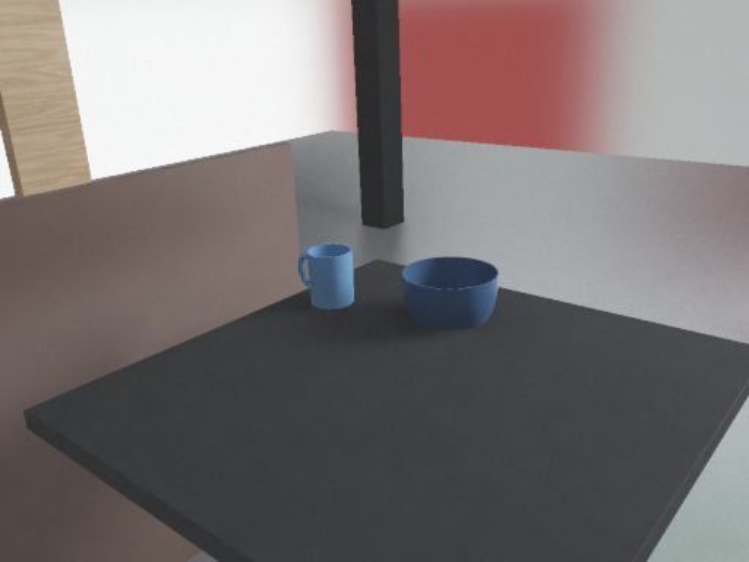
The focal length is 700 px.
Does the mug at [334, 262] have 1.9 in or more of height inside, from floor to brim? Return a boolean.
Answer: True
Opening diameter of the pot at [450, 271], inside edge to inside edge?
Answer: 5.8 in.
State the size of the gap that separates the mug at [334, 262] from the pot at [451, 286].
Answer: 3.7 in.
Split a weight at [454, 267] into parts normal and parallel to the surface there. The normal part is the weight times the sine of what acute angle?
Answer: 3 deg.
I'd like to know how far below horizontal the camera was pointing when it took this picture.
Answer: 21 deg.
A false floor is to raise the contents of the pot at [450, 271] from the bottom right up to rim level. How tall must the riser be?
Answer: 2.7 in.
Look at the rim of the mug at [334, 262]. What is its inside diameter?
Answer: 2.8 in.
